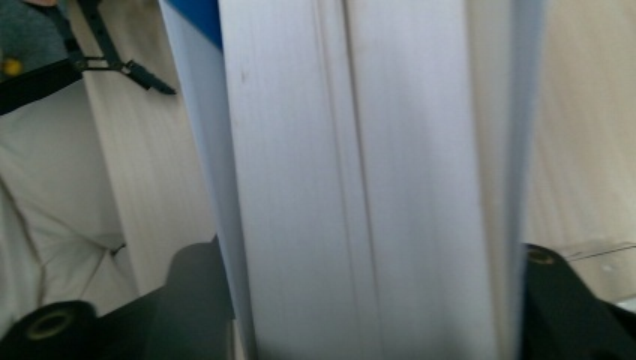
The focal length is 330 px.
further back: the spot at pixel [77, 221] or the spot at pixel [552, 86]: The spot at pixel [77, 221]
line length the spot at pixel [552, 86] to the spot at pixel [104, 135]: 40 centimetres
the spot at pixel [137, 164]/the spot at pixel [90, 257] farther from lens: The spot at pixel [90, 257]
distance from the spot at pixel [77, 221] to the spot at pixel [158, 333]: 40 centimetres
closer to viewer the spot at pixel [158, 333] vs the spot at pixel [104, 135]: The spot at pixel [158, 333]
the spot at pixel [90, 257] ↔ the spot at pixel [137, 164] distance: 16 centimetres
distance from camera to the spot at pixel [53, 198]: 36 centimetres
